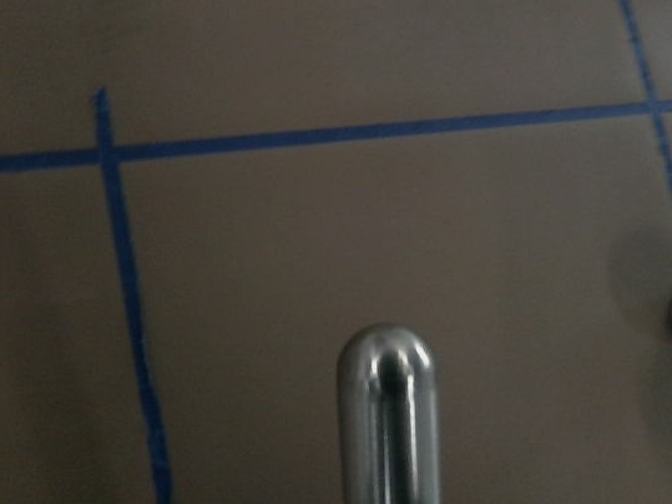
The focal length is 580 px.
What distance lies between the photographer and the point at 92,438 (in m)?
0.320

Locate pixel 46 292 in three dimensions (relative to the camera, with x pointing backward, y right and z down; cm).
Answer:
(-32.1, -15.8, 2.2)

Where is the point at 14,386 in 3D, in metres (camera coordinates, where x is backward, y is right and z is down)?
(-0.313, -0.170, 0.071)

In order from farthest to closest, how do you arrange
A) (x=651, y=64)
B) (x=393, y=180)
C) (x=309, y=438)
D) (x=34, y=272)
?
(x=651, y=64)
(x=393, y=180)
(x=309, y=438)
(x=34, y=272)

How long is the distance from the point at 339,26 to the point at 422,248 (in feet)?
0.516

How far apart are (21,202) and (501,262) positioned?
297 millimetres

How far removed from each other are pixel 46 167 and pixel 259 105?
0.127 metres

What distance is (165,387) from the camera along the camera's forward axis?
33.2 centimetres

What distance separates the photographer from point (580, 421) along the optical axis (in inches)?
15.67

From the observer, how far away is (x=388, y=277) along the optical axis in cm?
37.4

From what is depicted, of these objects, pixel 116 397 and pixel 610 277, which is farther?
pixel 610 277

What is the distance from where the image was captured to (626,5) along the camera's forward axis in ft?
1.466

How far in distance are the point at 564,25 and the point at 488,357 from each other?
25.5 cm

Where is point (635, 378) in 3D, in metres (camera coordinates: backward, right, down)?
(-0.414, 0.216, 0.091)

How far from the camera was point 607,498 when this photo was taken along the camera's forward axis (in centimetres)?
39.8

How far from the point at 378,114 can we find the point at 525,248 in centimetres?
13.8

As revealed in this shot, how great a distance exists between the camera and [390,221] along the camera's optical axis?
0.378 meters

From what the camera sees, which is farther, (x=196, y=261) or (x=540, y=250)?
(x=540, y=250)

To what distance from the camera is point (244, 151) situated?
357 millimetres

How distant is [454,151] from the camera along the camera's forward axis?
39.5 cm

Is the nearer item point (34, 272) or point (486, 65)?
point (34, 272)

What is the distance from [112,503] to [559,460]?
281 mm

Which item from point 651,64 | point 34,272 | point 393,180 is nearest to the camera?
point 34,272
